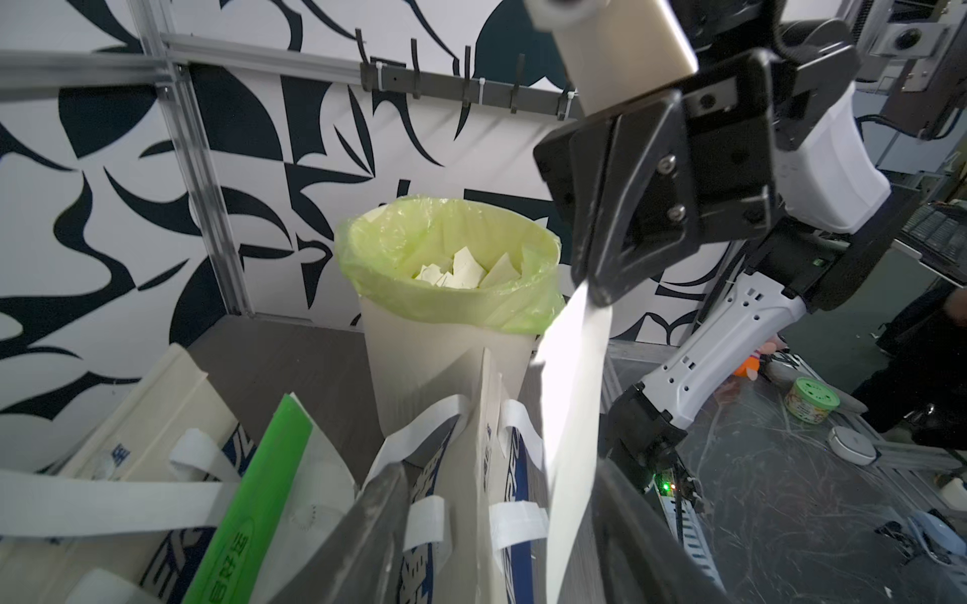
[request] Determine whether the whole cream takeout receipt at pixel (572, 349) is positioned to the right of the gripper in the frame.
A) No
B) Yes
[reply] B) Yes
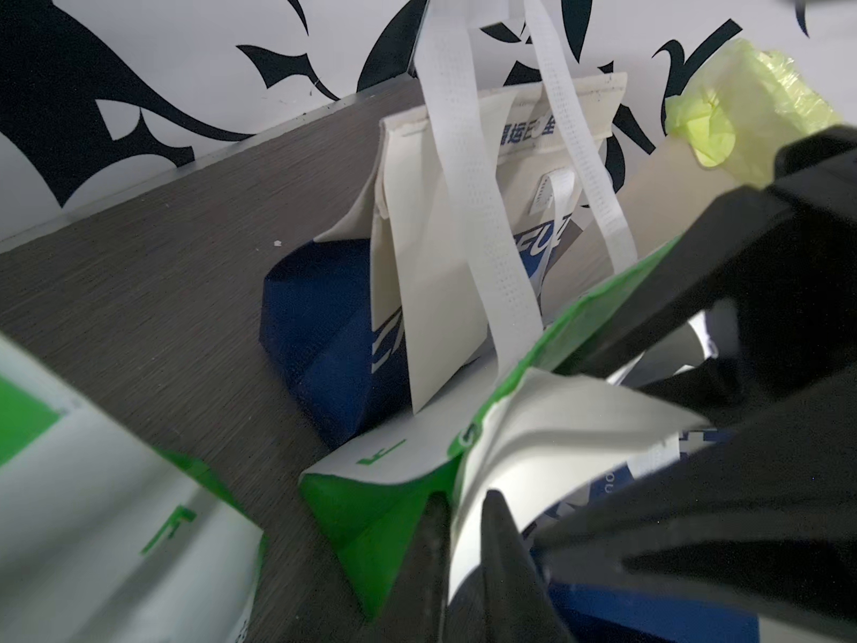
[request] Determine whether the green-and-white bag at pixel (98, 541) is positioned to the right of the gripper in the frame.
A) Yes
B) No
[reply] B) No
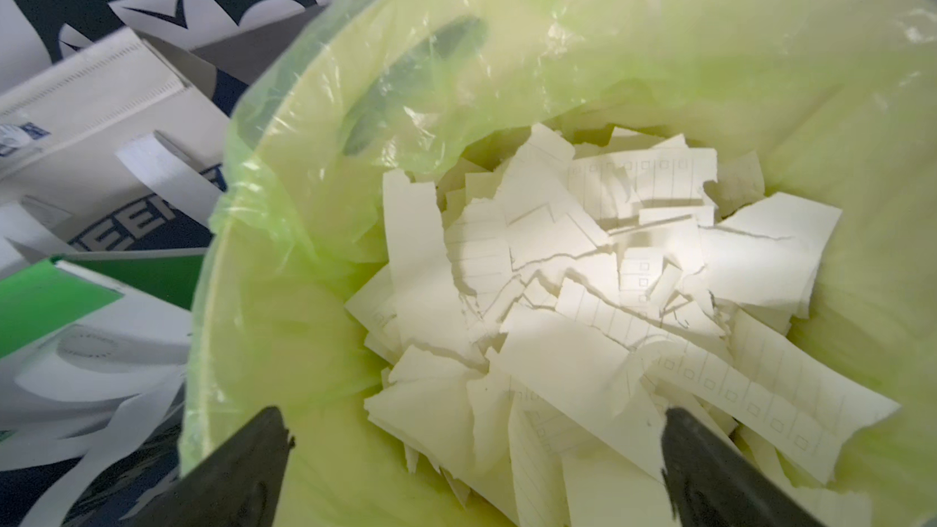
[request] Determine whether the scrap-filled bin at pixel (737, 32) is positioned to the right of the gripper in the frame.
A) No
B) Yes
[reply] B) Yes
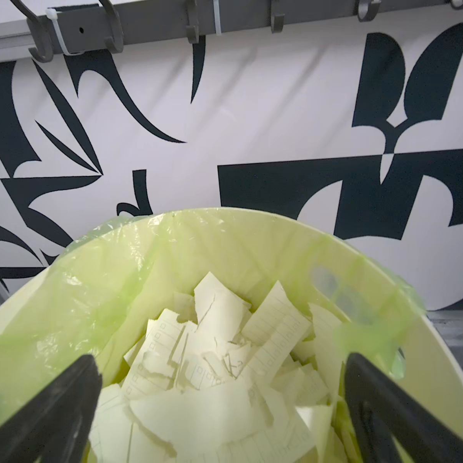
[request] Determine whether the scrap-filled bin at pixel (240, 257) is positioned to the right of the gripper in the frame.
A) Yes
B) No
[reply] A) Yes
